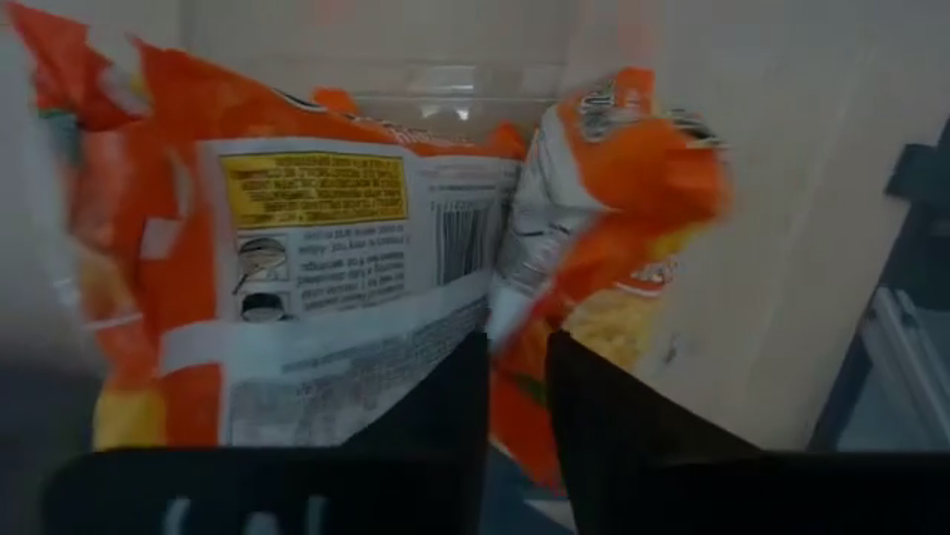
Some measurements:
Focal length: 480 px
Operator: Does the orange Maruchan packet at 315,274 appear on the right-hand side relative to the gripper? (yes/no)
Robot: No
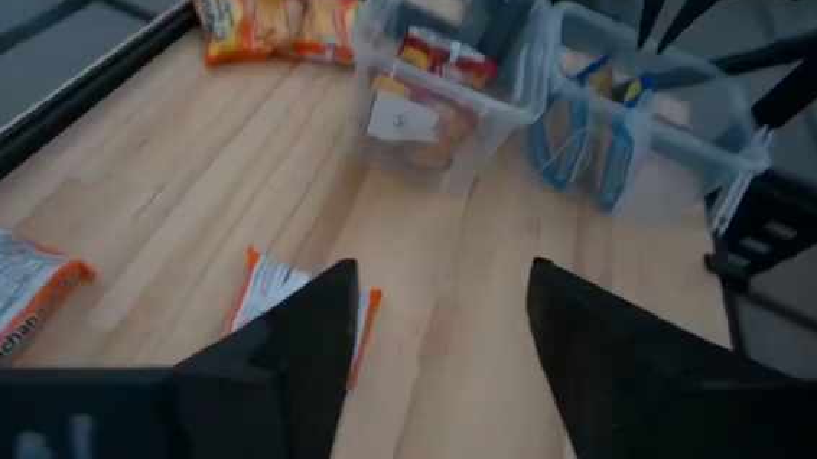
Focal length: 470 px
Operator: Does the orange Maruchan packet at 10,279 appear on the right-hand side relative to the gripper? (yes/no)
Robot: No
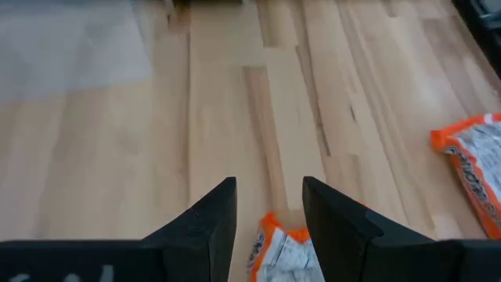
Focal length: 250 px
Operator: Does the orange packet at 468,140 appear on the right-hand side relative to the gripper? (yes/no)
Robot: Yes
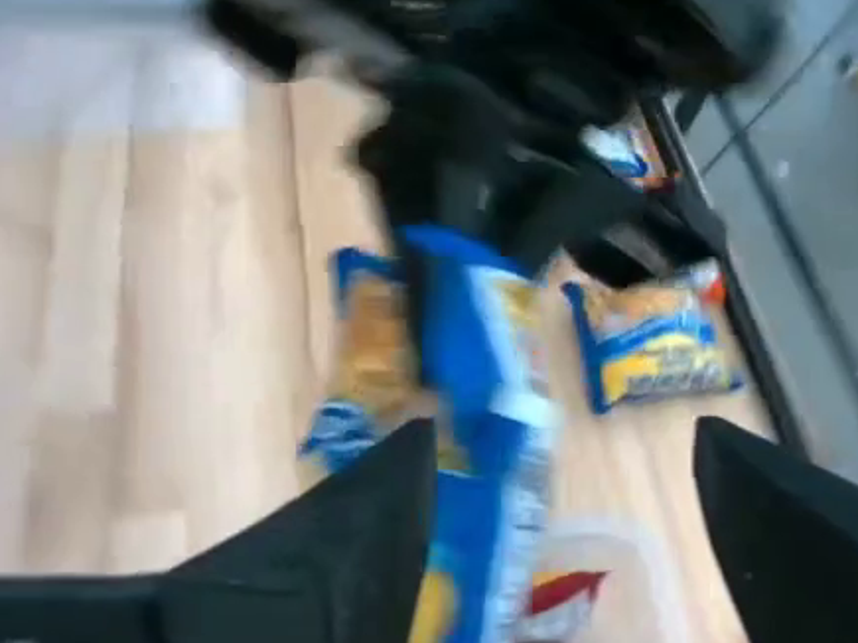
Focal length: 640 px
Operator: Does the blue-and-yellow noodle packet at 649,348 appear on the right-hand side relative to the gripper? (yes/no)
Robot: Yes
